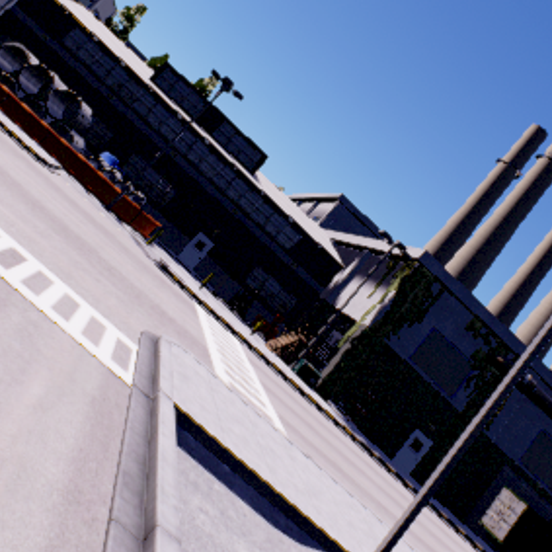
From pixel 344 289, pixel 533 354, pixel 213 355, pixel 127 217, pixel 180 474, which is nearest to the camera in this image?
pixel 180 474

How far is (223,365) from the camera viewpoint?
2153cm

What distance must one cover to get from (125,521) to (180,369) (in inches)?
284

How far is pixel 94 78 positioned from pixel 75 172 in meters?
11.3

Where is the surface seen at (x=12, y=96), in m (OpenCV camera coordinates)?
(-14.55, -10.10, 33.85)

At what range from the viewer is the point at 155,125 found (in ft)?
145

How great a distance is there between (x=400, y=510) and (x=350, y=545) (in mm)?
13909

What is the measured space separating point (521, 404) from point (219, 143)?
92.1 feet

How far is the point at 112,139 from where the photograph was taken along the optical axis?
4360 cm

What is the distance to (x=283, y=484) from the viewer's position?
12.8m

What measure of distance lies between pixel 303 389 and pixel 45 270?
22.0 metres

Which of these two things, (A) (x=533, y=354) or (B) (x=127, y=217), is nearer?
(A) (x=533, y=354)

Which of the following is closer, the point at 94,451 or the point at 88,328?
the point at 94,451

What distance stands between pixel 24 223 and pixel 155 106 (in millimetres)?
30371

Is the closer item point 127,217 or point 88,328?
point 88,328

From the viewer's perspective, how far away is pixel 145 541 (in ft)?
22.7

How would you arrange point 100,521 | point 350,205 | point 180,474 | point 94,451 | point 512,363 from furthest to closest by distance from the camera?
point 350,205, point 512,363, point 180,474, point 94,451, point 100,521

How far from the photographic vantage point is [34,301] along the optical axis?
1105 centimetres

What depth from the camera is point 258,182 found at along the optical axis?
1900 inches

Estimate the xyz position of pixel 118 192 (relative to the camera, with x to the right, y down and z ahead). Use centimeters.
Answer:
(-900, -505, 3576)

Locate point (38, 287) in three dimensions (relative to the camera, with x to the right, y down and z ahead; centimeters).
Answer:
(-437, 9, 1193)

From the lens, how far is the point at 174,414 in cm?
1079

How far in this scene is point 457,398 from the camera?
133 ft
